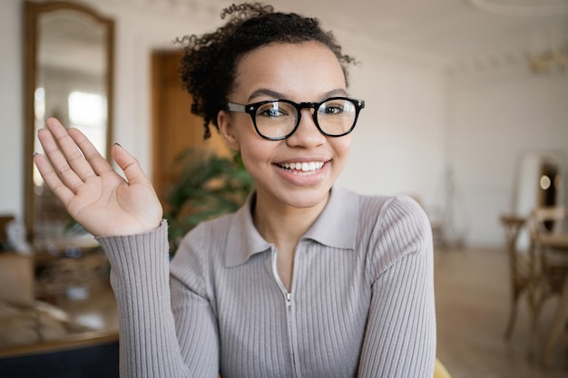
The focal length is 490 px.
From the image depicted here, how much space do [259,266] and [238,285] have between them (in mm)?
63

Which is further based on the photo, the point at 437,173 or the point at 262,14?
the point at 437,173

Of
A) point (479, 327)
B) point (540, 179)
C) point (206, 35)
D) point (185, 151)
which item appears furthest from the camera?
point (540, 179)

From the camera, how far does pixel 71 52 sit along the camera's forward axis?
4.65 m

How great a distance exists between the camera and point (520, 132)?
27.8ft

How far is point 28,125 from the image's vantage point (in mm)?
4453

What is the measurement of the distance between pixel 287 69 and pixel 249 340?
57 centimetres

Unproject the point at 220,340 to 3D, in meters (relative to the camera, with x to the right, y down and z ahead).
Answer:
(-0.14, 0.34, 1.09)

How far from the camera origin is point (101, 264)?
16.0 feet

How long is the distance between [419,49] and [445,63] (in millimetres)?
1162

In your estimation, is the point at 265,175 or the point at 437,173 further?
the point at 437,173

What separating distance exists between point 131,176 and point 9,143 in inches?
165

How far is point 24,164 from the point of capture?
447 cm

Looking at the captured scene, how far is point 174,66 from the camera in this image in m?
5.41

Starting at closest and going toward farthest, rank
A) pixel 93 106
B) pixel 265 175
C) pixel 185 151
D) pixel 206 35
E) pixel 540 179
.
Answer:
pixel 265 175 → pixel 206 35 → pixel 185 151 → pixel 93 106 → pixel 540 179

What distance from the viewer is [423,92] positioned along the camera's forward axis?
9.03 metres

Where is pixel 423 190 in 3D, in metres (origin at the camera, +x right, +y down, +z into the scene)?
(2.58, 0.03, 9.15)

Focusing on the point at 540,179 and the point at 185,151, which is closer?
the point at 185,151

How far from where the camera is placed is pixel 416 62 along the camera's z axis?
8742 mm

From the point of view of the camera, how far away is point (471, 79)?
9.09 metres

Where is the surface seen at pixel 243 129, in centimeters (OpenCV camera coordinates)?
(-9, -13, 104)

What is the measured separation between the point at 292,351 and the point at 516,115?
28.4 ft

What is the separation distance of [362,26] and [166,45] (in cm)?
284
